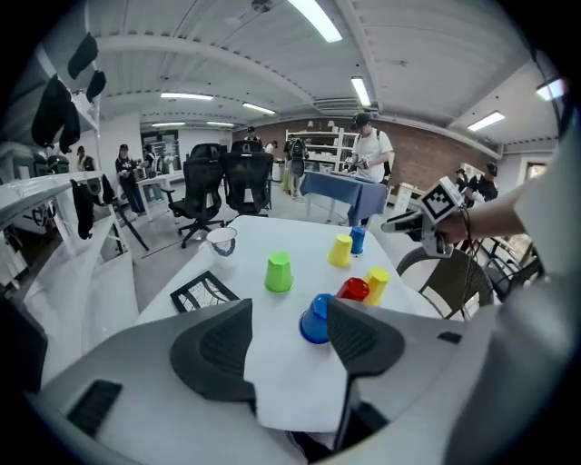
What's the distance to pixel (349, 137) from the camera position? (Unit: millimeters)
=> 3411 mm
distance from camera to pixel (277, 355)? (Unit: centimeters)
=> 18 cm
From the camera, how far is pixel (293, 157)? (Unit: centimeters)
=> 284 cm
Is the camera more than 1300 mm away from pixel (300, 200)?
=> yes
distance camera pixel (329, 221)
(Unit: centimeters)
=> 229 cm
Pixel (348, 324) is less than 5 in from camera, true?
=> yes
